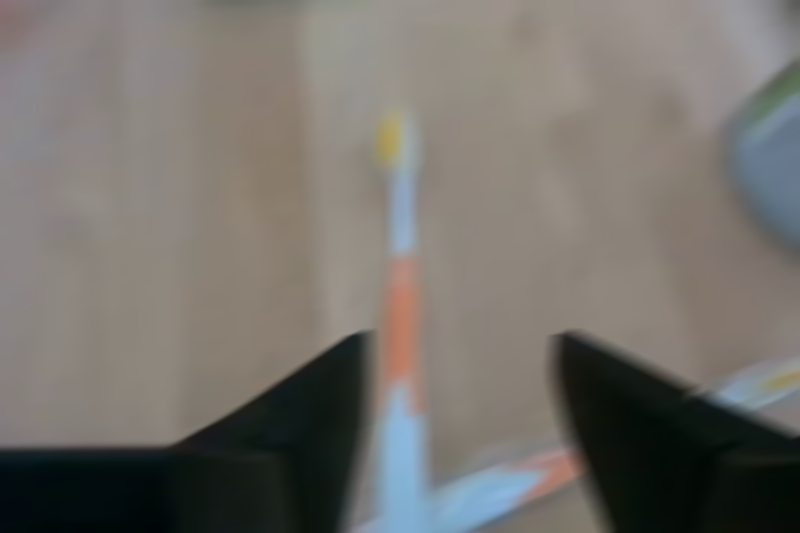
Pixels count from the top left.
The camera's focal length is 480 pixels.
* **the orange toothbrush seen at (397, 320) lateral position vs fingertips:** Left: 17 mm.
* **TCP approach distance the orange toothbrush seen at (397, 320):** 57 mm.
